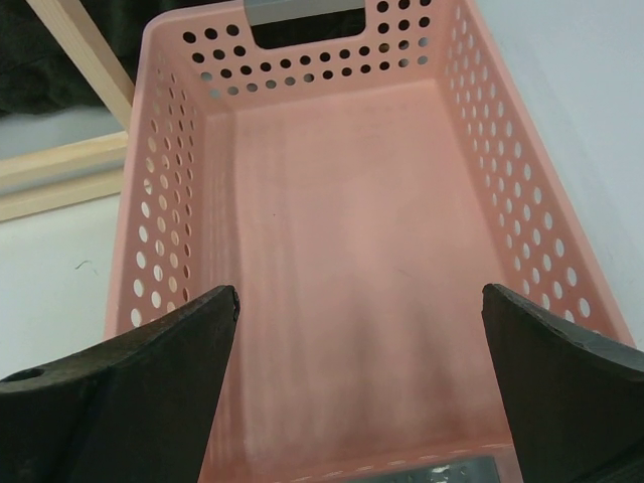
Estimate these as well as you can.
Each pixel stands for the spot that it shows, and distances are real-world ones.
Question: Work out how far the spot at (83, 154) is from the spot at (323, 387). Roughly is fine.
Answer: 210 mm

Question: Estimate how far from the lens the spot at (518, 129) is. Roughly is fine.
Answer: 218 mm

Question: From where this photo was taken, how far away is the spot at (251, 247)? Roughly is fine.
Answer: 294 mm

